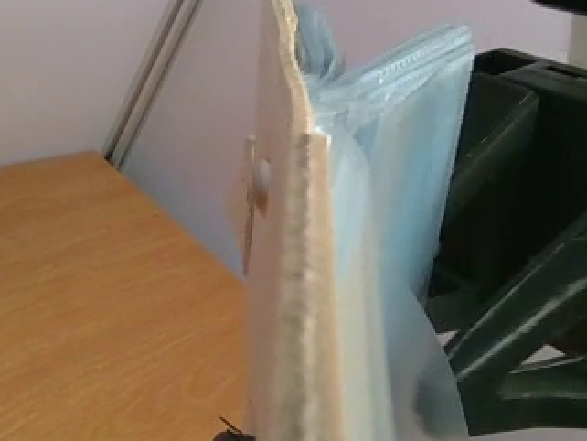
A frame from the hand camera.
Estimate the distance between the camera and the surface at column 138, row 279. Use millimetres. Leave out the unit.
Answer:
806
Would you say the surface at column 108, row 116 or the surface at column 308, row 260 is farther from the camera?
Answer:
surface at column 108, row 116
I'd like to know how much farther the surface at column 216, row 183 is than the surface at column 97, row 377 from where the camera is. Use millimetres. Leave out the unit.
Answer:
289
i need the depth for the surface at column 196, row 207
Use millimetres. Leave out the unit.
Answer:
974
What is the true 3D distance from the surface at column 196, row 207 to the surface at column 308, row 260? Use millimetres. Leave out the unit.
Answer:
905
